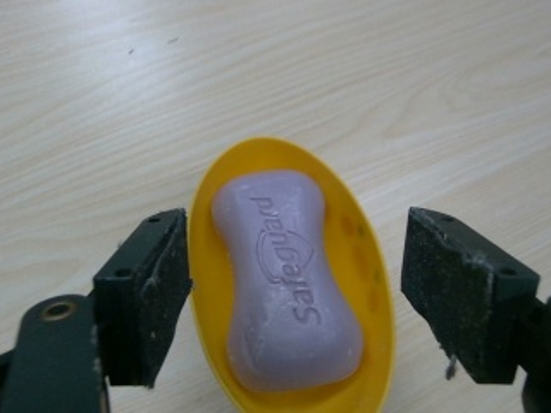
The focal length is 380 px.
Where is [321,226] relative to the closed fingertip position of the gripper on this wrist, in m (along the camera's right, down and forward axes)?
(0.012, 0.001, 0.042)

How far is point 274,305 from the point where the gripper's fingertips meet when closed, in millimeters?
32

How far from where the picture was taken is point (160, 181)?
0.22m

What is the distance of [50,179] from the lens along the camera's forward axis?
219 mm

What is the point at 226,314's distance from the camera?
0.14 meters

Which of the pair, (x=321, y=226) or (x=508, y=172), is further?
(x=508, y=172)

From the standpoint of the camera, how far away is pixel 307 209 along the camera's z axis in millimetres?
153

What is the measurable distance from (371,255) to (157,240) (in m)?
0.09

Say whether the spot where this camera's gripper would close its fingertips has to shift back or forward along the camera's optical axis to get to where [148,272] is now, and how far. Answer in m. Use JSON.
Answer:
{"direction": "back", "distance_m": 0.038}

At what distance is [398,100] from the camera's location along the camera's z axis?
10.41 inches

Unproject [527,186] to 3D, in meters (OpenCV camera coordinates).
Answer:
(0.157, -0.012, 0.235)

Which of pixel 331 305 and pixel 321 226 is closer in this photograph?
pixel 331 305

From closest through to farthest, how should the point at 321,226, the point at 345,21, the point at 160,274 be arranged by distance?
1. the point at 160,274
2. the point at 321,226
3. the point at 345,21

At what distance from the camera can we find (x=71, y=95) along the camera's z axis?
251 millimetres

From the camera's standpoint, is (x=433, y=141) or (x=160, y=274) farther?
(x=433, y=141)

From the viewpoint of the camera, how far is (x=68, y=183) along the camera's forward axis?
219 mm

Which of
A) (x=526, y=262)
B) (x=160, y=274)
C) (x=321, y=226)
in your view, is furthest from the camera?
(x=526, y=262)

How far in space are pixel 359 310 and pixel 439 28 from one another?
265 mm

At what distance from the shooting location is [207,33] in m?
0.29

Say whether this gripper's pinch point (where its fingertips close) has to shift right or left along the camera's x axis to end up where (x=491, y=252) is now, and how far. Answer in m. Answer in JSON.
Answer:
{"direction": "right", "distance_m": 0.038}

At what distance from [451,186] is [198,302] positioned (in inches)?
6.83

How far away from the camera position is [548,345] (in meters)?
0.06

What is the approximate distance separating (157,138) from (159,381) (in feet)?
0.47

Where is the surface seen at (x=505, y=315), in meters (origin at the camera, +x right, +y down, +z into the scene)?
(0.044, 0.021, 0.071)

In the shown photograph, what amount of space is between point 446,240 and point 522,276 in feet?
0.06

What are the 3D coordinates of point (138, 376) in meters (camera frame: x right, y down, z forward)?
(-0.027, 0.033, 0.072)

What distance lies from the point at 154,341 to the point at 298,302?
64mm
